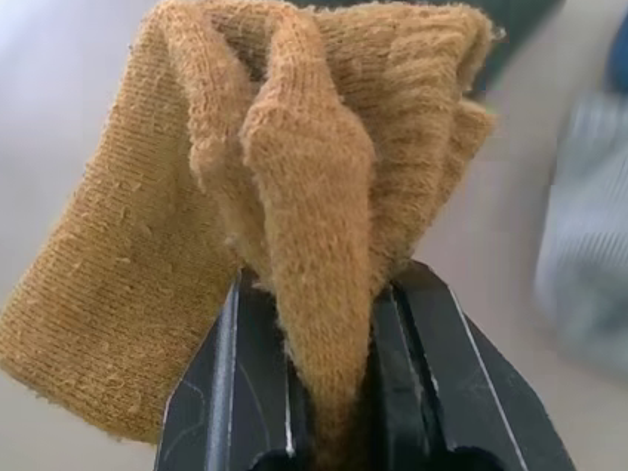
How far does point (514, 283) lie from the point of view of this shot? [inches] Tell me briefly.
Point (514, 283) sits 7.3 inches from the camera.
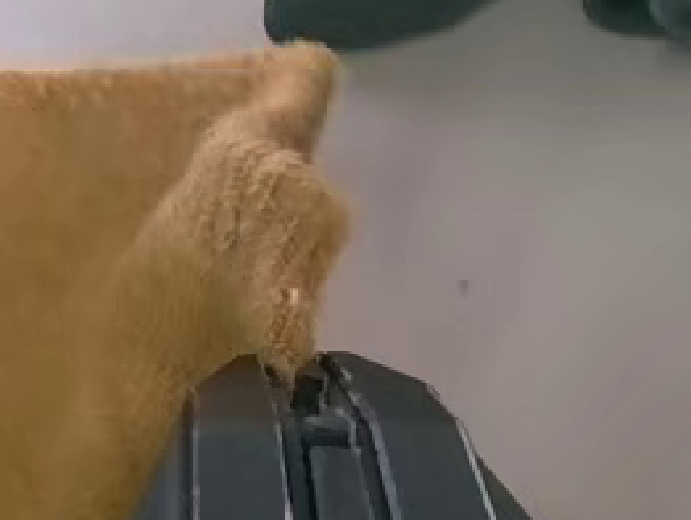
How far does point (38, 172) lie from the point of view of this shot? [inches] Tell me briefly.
Point (38, 172) sits 5.0 inches from the camera.
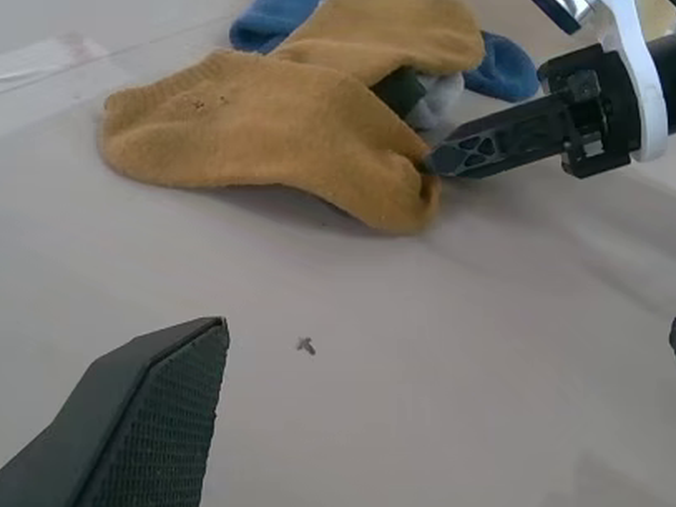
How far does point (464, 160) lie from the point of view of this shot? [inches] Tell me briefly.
Point (464, 160) sits 12.7 inches from the camera.
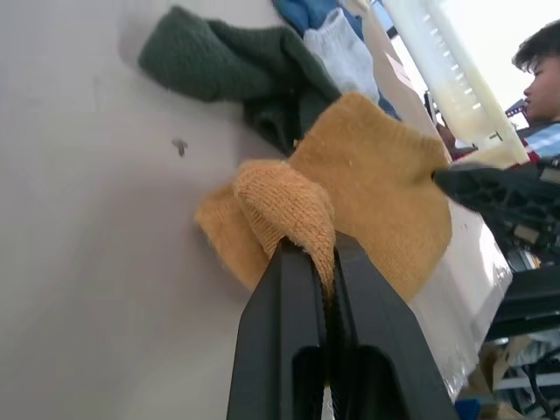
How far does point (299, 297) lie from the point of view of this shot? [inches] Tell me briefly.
Point (299, 297) sits 2.6 inches from the camera.
